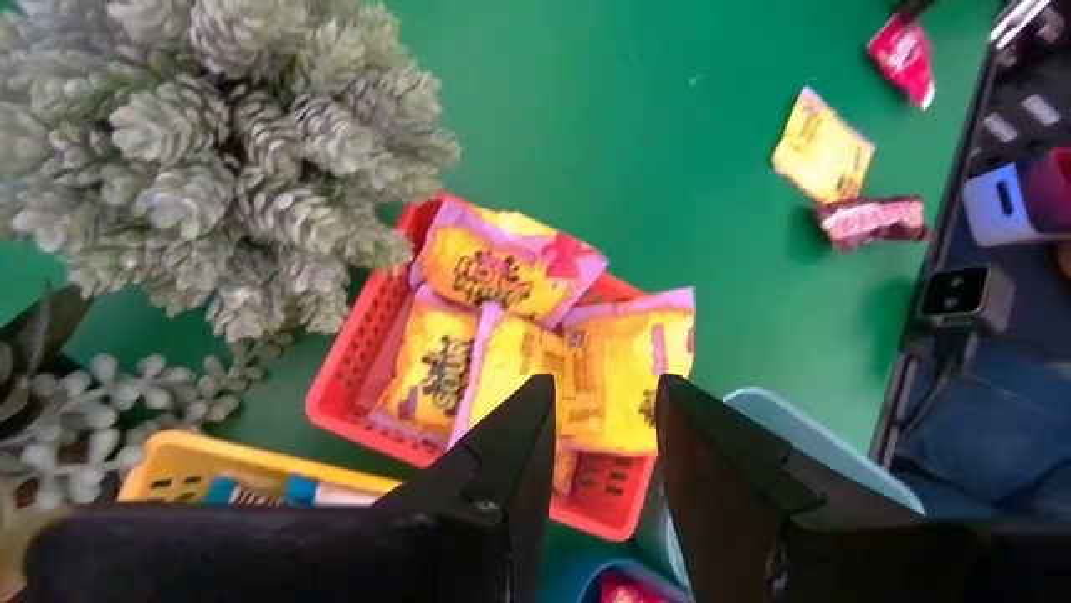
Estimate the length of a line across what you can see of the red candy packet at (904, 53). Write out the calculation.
Physical size ≈ 6.8 cm
Opposite edges: (881, 30), (935, 84)
Apparent size = √((935 − 881)² + (84 − 30)²) = 76 px
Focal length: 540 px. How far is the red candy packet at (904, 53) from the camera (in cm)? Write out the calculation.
Distance from the camera = focal length × physical size / apparent size = 540 × 6.8 / 76 = 48.3 cm
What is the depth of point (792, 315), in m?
0.372
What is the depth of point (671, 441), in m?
0.089
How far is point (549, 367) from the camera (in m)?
0.284
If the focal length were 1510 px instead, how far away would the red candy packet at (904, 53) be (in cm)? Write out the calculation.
Distance from the camera = focal length × physical size / apparent size = 1510 × 6.8 / 76 = 135.1 cm
